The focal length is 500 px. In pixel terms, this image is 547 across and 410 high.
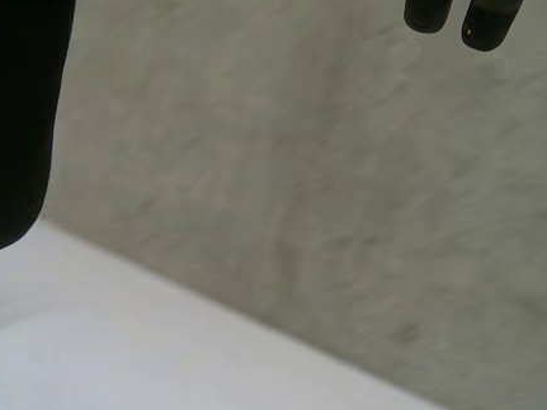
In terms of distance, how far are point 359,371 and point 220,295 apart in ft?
0.72

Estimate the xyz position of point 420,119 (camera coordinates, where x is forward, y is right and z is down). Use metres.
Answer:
(0.605, 0.179, -0.104)

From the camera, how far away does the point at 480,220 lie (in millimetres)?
588

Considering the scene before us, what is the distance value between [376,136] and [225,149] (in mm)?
216

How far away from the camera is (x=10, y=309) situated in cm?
56.2

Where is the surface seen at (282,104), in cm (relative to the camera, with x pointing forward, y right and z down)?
(67.3, 1.2, -13.6)

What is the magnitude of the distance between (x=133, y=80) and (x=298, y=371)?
0.49 m

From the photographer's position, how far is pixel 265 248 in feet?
2.29

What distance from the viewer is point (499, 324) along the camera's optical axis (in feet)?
1.93

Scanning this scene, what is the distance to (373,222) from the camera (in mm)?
638

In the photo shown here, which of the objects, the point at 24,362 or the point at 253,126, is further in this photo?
the point at 253,126

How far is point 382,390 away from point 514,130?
0.35m

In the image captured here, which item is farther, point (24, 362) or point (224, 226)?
point (224, 226)

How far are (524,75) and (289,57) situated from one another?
0.942ft

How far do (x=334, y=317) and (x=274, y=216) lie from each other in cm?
15.6

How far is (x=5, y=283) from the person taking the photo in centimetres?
61.3

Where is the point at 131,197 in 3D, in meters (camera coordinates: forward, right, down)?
(0.784, -0.223, -0.012)

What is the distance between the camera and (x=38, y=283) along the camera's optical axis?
0.64 m

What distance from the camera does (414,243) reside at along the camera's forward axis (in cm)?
61.9

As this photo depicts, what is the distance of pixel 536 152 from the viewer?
55.9 cm
